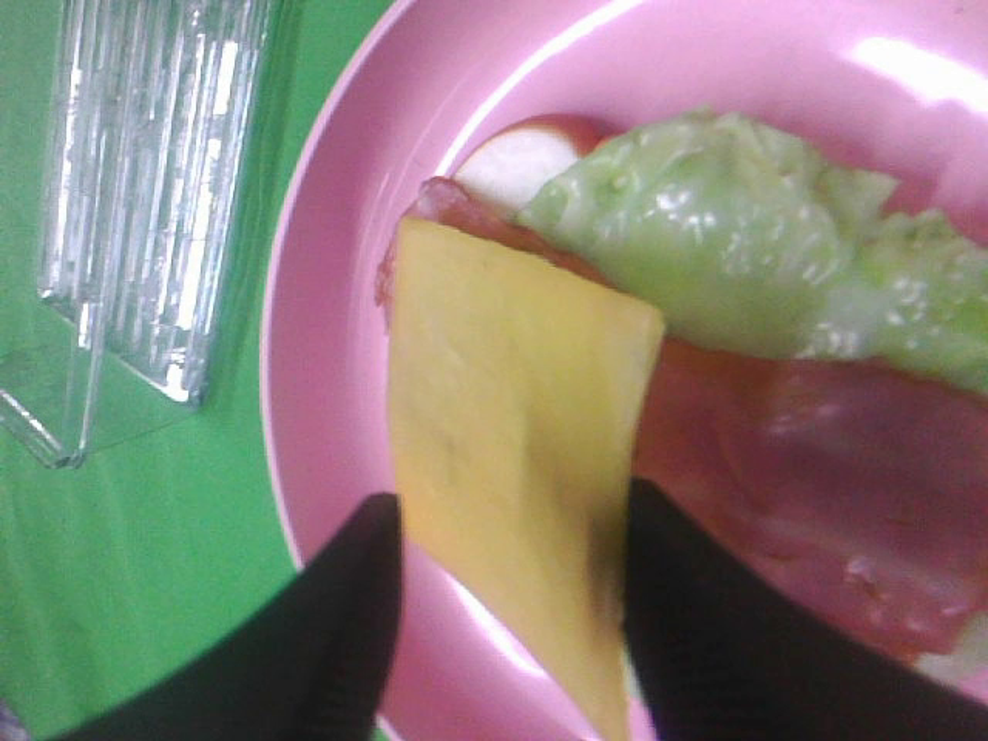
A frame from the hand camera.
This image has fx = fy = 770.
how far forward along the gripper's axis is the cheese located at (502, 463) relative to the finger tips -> ~2 centimeters
